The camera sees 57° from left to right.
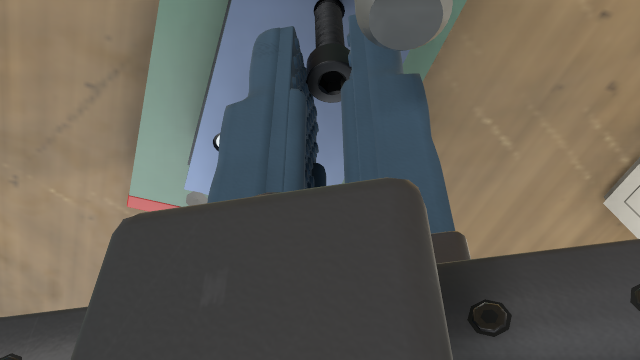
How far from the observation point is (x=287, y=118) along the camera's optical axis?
0.12 metres

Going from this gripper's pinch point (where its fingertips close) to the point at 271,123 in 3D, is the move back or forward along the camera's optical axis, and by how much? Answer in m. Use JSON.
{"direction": "back", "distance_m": 0.036}

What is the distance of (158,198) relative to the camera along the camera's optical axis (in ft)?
0.90

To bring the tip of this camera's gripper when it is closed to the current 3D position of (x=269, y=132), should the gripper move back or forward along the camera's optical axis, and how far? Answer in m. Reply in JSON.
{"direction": "back", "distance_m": 0.039}

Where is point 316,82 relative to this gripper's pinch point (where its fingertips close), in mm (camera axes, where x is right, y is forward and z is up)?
(-4, -4, -5)

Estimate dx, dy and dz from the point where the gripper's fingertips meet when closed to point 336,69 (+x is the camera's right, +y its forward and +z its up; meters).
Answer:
(0.001, -0.007, -0.002)

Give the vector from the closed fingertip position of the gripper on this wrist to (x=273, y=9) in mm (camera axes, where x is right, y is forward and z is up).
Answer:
(-17, 20, 21)

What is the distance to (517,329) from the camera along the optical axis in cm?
6.6

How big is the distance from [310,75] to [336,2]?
0.04 metres

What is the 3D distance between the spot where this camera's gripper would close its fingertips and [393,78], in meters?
0.04

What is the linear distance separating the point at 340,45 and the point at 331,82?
10 mm

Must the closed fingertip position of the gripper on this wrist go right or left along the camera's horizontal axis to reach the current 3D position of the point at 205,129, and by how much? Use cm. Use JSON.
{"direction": "left", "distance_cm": 4.3}

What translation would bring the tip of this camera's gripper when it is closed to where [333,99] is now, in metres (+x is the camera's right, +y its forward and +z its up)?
(0.001, 0.000, -0.009)

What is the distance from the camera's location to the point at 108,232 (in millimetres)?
328

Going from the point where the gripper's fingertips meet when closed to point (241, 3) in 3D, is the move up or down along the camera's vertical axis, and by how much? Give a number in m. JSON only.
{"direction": "up", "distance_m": 0.022}

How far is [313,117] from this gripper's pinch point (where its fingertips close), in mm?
14

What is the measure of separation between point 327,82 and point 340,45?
10mm

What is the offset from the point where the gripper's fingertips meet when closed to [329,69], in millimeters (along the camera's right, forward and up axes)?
(-1, -7, -2)

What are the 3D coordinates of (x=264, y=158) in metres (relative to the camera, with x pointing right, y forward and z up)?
(-0.010, 0.111, 0.004)

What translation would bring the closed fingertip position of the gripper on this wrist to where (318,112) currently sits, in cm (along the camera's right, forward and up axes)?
(-0.3, 4.6, -0.7)
